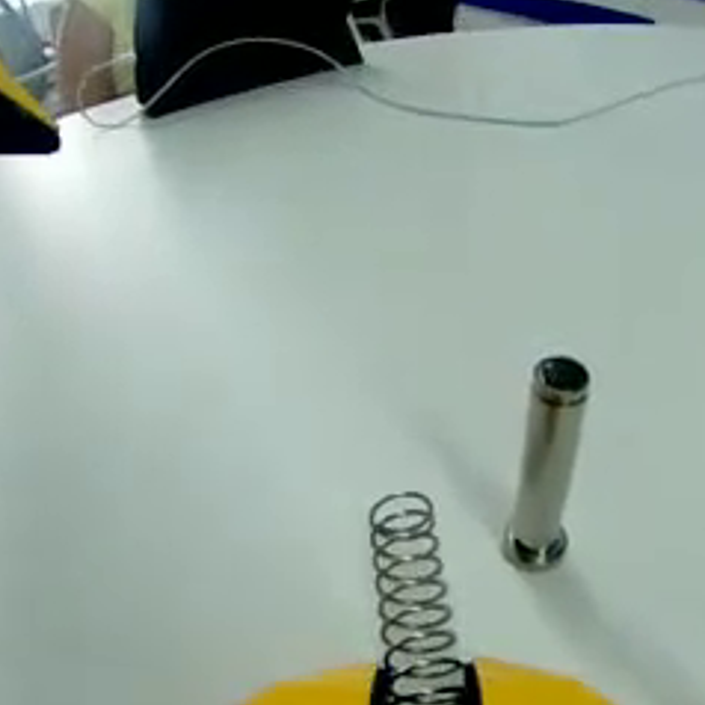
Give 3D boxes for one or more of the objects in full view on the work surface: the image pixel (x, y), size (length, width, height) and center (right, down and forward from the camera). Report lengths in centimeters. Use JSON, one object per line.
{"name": "silver metal pin", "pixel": [534, 534], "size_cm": [1.2, 1.2, 5.7], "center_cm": [4.2, 2.9, 13.0]}

